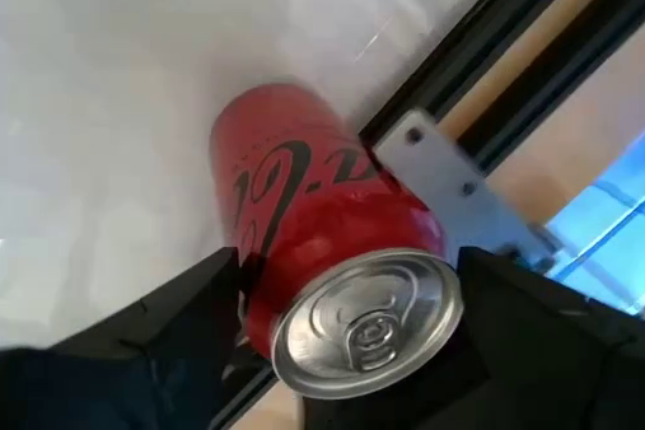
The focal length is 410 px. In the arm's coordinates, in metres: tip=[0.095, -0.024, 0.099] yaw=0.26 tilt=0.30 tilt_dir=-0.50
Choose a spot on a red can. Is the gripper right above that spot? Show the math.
Red can: pixel (313, 228)
Spot straight below the gripper: (284, 117)
Offset right in the image ≈ -0.011 m, after correcting for the viewing angle (in raw pixels, the point is right of the landing spot)
Offset up in the image ≈ 0.017 m, after correcting for the viewing angle (in raw pixels, the point is below the landing spot)
Image right, in the arm's axes = (cos(yaw), sin(yaw)) = (cos(0.26), sin(0.26)) = (0.966, 0.257)
Image up, in the arm's axes = (-sin(yaw), cos(yaw)) = (-0.257, 0.966)
Move = offset right * image right + offset up * image up = -0.011 * (0.966, 0.257) + 0.017 * (-0.257, 0.966) = (-0.015, 0.014) m
Target = tip + move = (0.095, -0.024) + (-0.015, 0.014) = (0.080, -0.010) m
Length of the move = sqrt((-0.015)^2 + 0.014^2) = 0.021 m
Lined up (within 0.02 m)? 0.021 >= 0.02, so no
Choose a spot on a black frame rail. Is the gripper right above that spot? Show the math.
Black frame rail: pixel (445, 78)
Spot straight below the gripper: (284, 117)
Offset right in the image ≈ 0.081 m
Offset up in the image ≈ 0.018 m
Image right, in the arm's axes = (cos(yaw), sin(yaw)) = (cos(0.26), sin(0.26)) = (0.966, 0.257)
Image up, in the arm's axes = (-sin(yaw), cos(yaw)) = (-0.257, 0.966)
Move = offset right * image right + offset up * image up = 0.081 * (0.966, 0.257) + 0.018 * (-0.257, 0.966) = (0.074, 0.038) m
Target = tip + move = (0.095, -0.024) + (0.074, 0.038) = (0.169, 0.014) m
Length of the move = sqrt(0.074^2 + 0.038^2) = 0.083 m
Lined up (within 0.02 m)? 0.083 >= 0.02, so no
